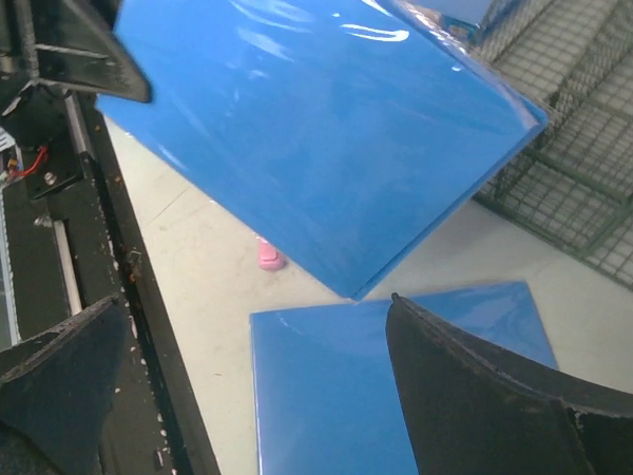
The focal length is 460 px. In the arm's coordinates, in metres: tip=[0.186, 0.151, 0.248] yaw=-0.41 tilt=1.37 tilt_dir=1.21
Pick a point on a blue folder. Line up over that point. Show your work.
Blue folder: at (336, 448)
Going straight down, the gripper lands at: (333, 409)
Error right in the image ≈ 0.000 m
Error up in the image ≈ -0.027 m
Image right, in the arm's axes = (cos(yaw), sin(yaw)) = (cos(-0.41), sin(-0.41)) = (0.917, -0.399)
Image up, in the arm's axes = (-sin(yaw), cos(yaw)) = (0.399, 0.917)
Move = error right × image right + error up × image up = 0.000 × (0.917, -0.399) + (-0.027) × (0.399, 0.917) = (-0.011, -0.025) m
Target = tip + move = (0.186, 0.151) + (-0.011, -0.025) = (0.175, 0.126) m
Distance to move = √((-0.011)² + (-0.025)²) = 0.027 m
Lined up already (within 0.02 m)? 0.027 ≥ 0.02, so no
